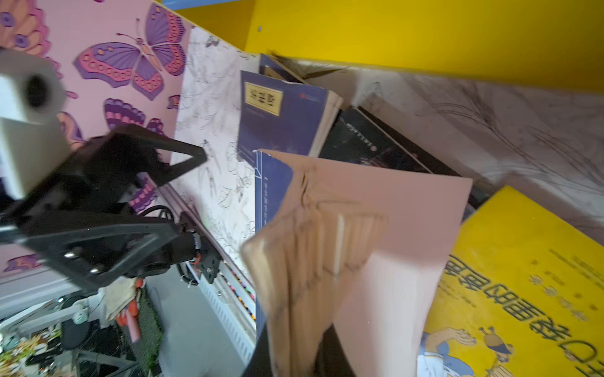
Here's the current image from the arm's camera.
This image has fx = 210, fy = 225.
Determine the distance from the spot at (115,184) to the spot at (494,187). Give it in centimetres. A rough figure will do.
It comes to 34 centimeters.
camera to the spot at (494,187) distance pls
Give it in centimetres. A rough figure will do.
About 18 centimeters.
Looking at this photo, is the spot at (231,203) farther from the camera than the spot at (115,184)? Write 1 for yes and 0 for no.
1
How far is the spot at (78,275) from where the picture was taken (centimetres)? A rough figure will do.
15 centimeters from the camera.
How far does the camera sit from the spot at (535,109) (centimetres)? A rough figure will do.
Close to 17 centimeters.
